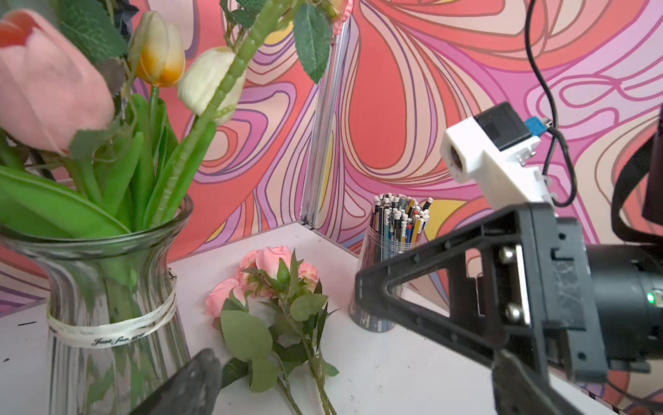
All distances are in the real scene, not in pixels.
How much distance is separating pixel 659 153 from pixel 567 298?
0.102 meters

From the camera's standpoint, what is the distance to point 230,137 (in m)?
0.542

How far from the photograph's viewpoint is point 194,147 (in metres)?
0.169

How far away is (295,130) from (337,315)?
0.404 metres

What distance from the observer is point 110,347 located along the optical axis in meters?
0.193

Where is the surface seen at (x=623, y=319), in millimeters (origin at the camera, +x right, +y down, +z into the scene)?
(137, 49, 120)

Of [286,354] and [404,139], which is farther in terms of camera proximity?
[404,139]

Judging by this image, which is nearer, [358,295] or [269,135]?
[358,295]

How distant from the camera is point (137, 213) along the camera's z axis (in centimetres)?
17.0

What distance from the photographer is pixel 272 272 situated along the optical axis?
38.5cm

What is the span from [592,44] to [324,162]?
53.8cm

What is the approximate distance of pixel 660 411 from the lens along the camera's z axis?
0.361m

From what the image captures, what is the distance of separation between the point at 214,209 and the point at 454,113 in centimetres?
49.6

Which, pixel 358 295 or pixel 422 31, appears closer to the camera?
pixel 358 295

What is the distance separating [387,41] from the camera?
0.566 m

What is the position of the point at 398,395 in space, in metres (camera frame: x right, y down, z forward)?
(0.085, 0.219, 0.337)

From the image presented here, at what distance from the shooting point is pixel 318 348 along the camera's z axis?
1.118 ft

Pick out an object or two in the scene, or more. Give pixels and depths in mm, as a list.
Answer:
- cream ribbon [111,333]: 189 mm
